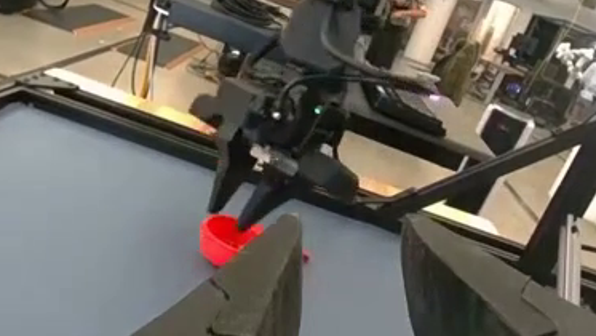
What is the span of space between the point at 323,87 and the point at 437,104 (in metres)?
0.947

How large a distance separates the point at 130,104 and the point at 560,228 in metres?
0.609

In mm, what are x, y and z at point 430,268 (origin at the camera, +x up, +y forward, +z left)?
(-17, 87, -22)

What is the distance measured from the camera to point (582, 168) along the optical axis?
655 millimetres

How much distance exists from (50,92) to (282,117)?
402mm

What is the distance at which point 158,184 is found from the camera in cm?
58.2

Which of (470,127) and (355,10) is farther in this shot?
(470,127)

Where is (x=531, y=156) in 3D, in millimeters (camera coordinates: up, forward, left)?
(15, 653, -298)

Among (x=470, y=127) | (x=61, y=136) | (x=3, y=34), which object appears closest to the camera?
(x=61, y=136)

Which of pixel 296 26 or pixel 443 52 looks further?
pixel 443 52

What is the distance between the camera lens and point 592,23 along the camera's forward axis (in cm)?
407.9

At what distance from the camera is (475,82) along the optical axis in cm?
437.9

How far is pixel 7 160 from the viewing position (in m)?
0.517

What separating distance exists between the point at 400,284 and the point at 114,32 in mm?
4226

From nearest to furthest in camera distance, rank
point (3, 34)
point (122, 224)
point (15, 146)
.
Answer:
point (122, 224)
point (15, 146)
point (3, 34)

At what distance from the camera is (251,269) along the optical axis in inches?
3.09

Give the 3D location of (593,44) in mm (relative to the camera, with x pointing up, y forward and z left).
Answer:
(1003, 4086, -2396)

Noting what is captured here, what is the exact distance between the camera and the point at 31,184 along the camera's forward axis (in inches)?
19.43

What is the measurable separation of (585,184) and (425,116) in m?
0.404

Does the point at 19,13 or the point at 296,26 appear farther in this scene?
the point at 19,13

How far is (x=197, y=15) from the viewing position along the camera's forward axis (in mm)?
999

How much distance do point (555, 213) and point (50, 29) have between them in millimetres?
3934

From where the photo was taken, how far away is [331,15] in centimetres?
40.9
